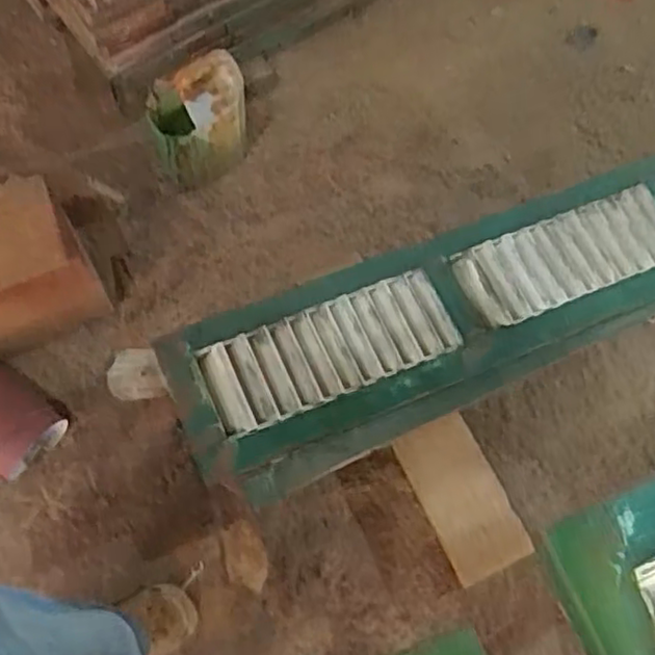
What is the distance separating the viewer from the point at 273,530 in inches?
52.67

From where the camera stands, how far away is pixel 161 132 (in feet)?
4.71

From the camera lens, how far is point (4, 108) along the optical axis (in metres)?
1.74

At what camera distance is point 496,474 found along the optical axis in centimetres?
136.0

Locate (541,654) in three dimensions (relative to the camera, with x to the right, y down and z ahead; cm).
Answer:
(39.7, 60.8, 128.4)

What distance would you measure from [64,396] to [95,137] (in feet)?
2.18

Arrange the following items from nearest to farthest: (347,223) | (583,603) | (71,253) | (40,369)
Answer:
(583,603), (71,253), (40,369), (347,223)

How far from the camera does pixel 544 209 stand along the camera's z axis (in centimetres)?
146.0

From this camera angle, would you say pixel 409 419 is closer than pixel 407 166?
Yes

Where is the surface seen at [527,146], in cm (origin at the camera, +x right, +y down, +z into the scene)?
(47.6, -43.1, 168.0)

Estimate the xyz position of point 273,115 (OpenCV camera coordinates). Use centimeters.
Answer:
(-12.5, -49.4, 164.6)

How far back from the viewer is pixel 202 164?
4.801 feet

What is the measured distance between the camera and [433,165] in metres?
1.66

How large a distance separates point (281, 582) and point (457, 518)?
1.177ft

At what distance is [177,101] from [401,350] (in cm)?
66.4

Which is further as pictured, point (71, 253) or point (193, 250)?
point (193, 250)

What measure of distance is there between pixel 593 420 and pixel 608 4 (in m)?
1.07

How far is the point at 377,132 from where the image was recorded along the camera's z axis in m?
1.66

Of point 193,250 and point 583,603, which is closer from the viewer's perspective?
point 583,603

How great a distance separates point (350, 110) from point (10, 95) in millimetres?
827

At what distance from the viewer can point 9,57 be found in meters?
1.69

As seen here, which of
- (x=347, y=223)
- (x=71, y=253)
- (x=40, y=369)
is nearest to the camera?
(x=71, y=253)

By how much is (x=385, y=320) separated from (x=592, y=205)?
0.52 metres
